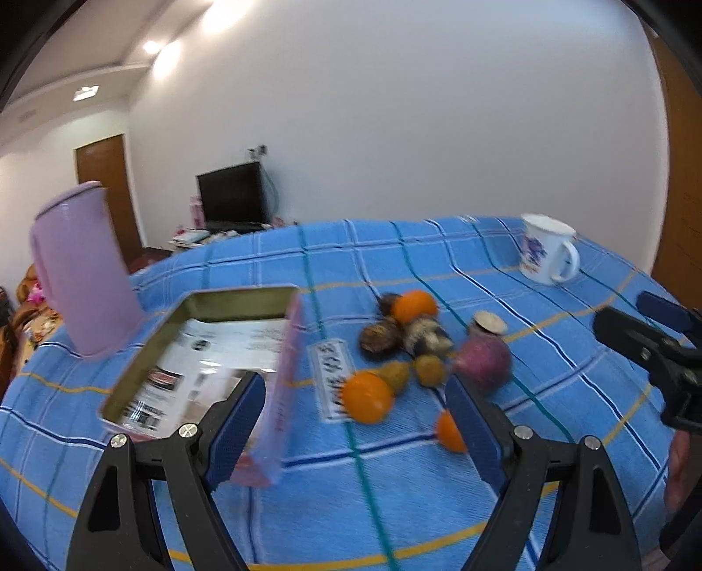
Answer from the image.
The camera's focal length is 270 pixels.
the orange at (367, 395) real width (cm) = 3.9
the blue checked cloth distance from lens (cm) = 13.4
